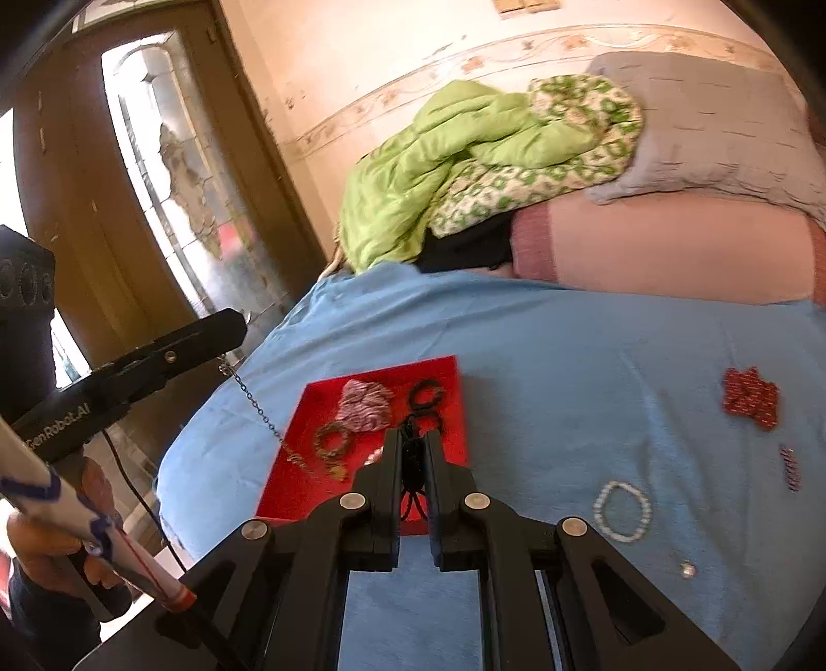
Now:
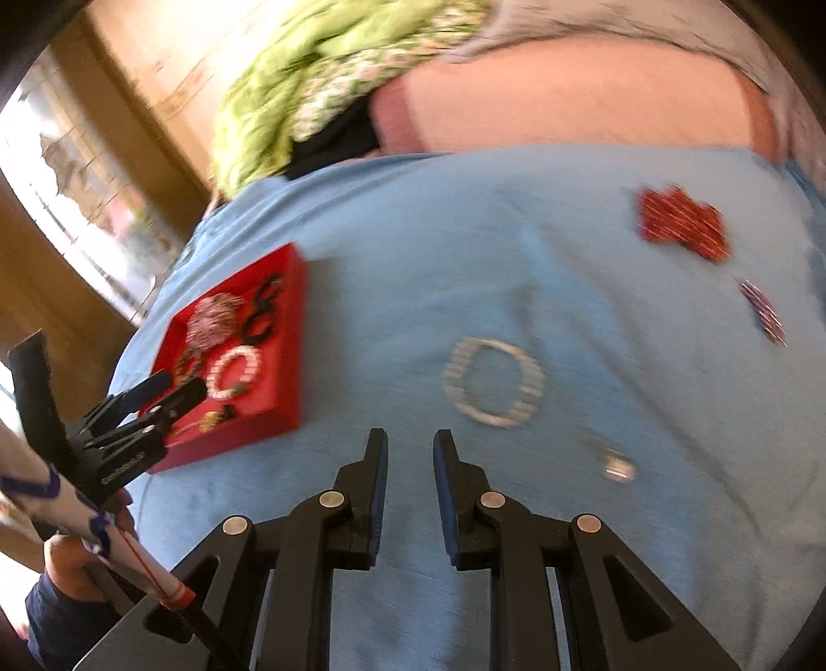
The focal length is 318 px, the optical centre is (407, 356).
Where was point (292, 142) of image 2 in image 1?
[428, 234]
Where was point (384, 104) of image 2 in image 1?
[527, 226]
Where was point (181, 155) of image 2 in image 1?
[299, 203]
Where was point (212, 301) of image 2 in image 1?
[364, 387]
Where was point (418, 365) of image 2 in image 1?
[572, 495]
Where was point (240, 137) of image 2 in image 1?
[379, 213]
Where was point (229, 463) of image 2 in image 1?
hidden
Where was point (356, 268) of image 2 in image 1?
[513, 398]
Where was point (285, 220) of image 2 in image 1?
[428, 319]
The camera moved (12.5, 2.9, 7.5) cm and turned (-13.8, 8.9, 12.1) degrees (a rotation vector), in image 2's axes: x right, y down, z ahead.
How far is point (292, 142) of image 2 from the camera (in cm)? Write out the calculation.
In image 1: (428, 234)
Lens distortion: too large to triangulate
Depth ≈ 57.7 cm
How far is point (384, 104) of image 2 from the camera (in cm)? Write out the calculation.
In image 1: (527, 226)
Lens distortion: too large to triangulate
Depth ≈ 45.4 cm
